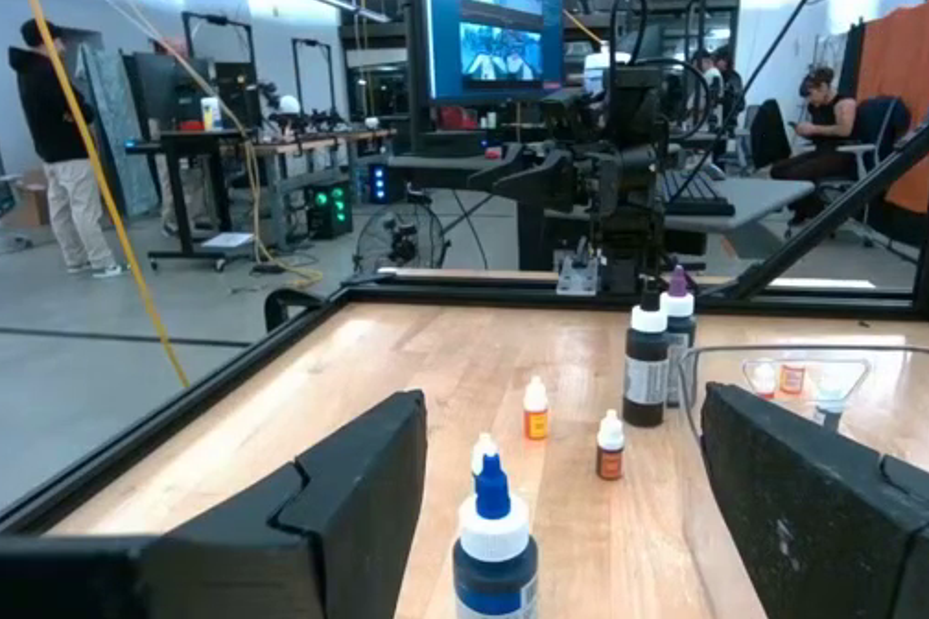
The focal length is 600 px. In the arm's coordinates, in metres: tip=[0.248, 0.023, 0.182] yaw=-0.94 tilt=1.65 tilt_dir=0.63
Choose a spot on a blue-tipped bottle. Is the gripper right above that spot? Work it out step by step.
Blue-tipped bottle: at (494, 548)
Where the gripper would land: below the image
Gap right in the image ~ -0.016 m
Gap up in the image ~ 0.092 m
Image right, in the arm's axes = (cos(yaw), sin(yaw)) = (cos(-0.94), sin(-0.94)) = (0.590, -0.808)
Image up, in the arm's axes = (-sin(yaw), cos(yaw)) = (0.808, 0.590)
Move = gap right * image right + gap up * image up = -0.016 * (0.590, -0.808) + 0.092 * (0.808, 0.590) = (0.065, 0.067) m
Goal = tip + move = (0.248, 0.023) + (0.065, 0.067) = (0.313, 0.090) m
Length of the move = sqrt(0.065**2 + 0.067**2) = 0.093 m
Lined up (within 0.02 m)? 0.093 >= 0.02, so no
